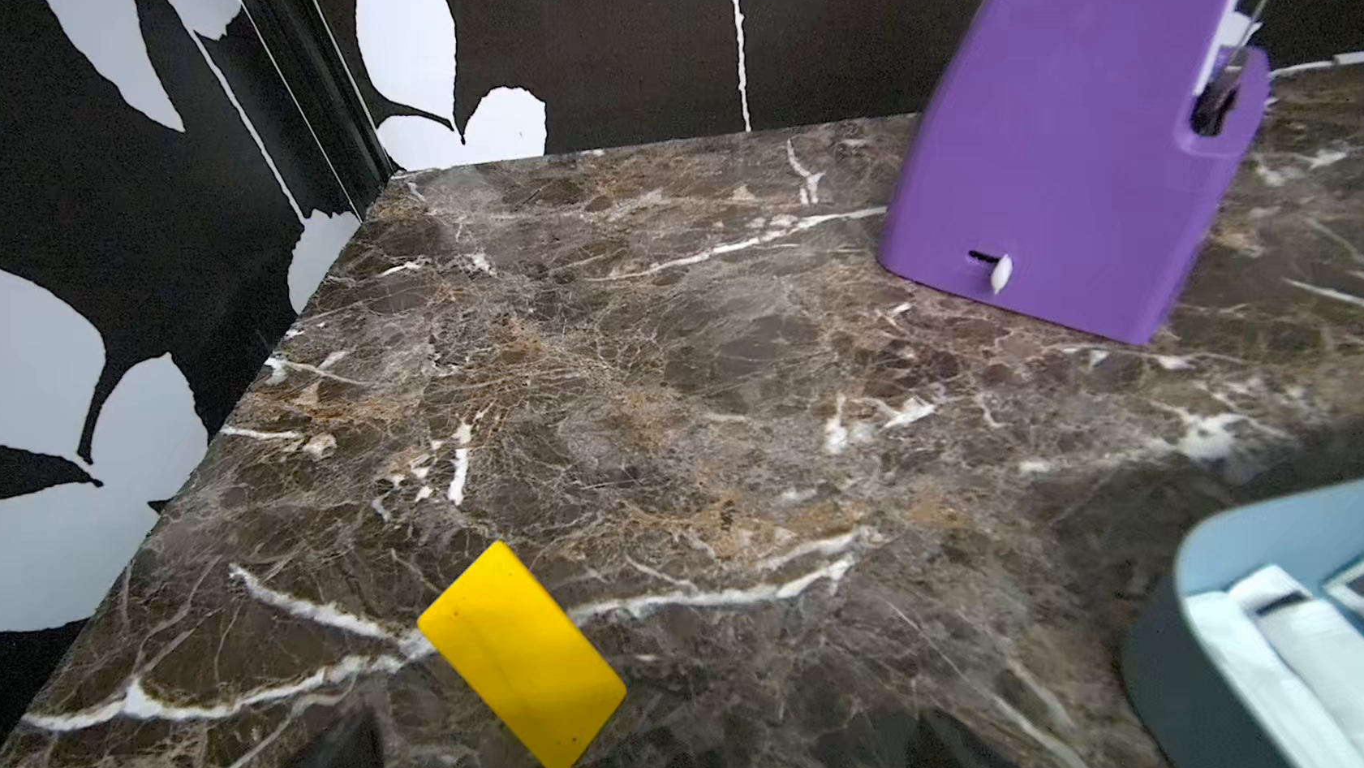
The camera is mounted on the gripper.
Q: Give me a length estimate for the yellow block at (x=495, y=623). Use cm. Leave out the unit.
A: 6
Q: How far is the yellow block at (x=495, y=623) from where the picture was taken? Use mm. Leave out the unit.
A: 144
